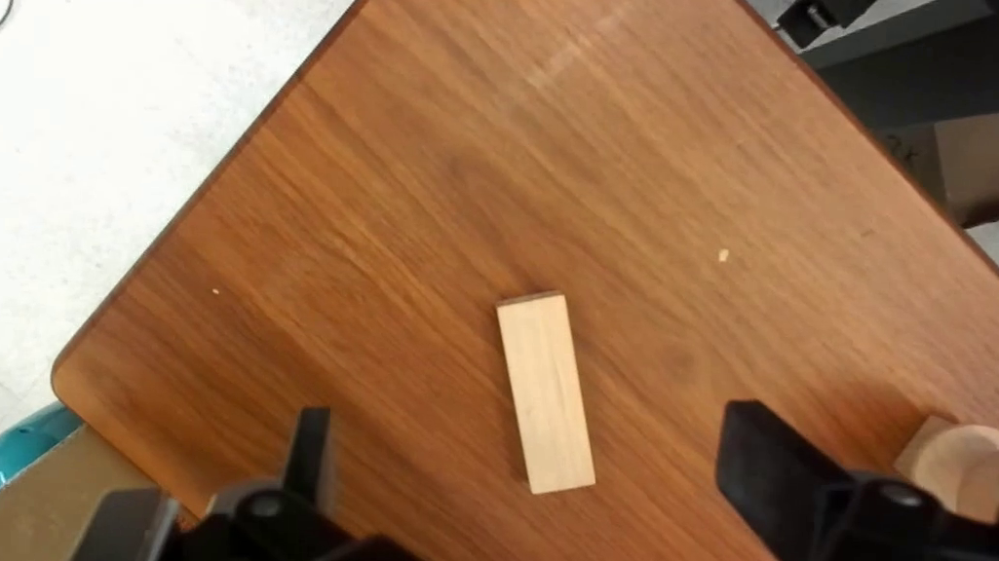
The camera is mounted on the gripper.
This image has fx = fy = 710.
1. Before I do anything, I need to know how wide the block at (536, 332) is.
0.03 m.
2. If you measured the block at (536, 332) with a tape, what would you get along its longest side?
0.09 m.
